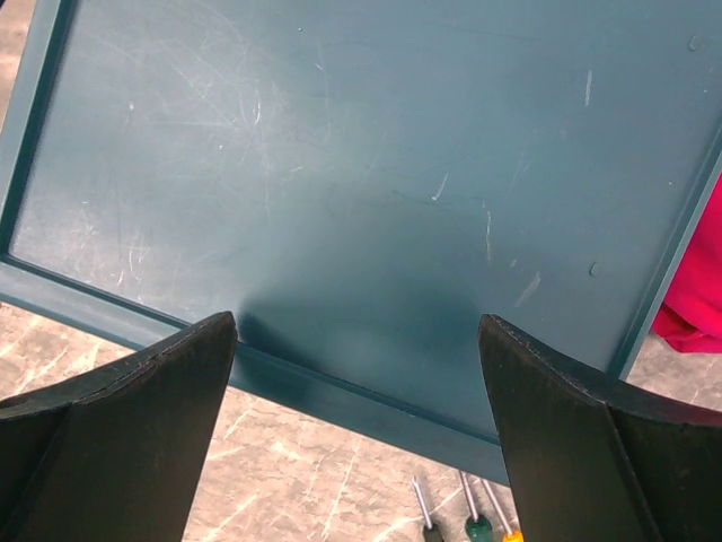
The camera is separated from the spot at 669,494 by 0.057 m.
The spot at 237,115 appears at a camera distance of 0.151 m.
The real-world distance between the spot at 669,494 and the spot at 549,478 is approximately 0.036 m.
The distance of the spot at 237,115 from the spot at 140,332 is about 0.083 m.
Along the camera's viewing axis, the spot at 646,363 is 0.320 m out.
